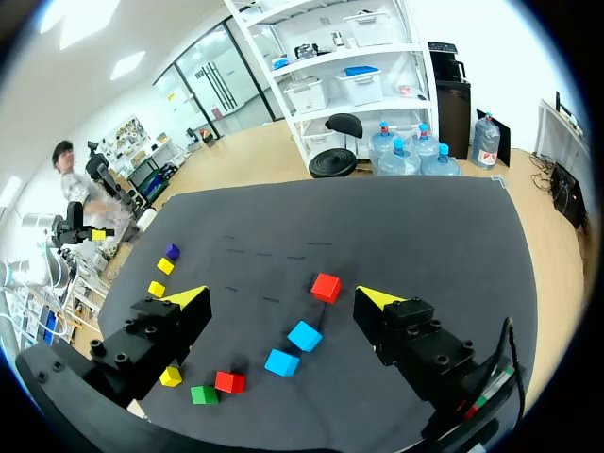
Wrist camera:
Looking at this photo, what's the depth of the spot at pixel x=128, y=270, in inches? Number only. 21.9
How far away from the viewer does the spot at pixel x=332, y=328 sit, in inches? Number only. 9.4
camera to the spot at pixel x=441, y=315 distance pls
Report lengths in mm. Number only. 182
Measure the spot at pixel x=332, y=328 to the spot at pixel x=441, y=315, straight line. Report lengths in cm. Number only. 15.2
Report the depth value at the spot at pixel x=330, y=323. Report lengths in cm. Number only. 24.5
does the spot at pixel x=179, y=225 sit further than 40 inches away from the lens no
